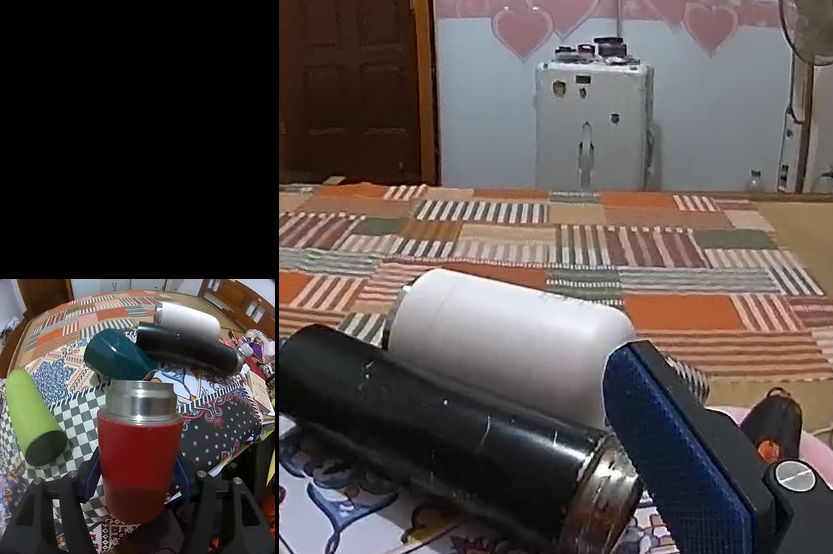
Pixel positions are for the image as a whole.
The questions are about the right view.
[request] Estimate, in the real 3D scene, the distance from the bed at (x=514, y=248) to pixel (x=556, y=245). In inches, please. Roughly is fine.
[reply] 3 in
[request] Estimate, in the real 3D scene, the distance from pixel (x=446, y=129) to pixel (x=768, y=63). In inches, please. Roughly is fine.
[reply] 52 in
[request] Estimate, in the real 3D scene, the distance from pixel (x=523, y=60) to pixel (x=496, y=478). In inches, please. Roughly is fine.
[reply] 82 in
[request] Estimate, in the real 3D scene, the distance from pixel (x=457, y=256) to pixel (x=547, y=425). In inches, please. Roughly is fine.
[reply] 33 in
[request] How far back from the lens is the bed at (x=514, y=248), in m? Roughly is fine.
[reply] 1.14 m
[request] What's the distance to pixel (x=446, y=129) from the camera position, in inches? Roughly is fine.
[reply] 88 in
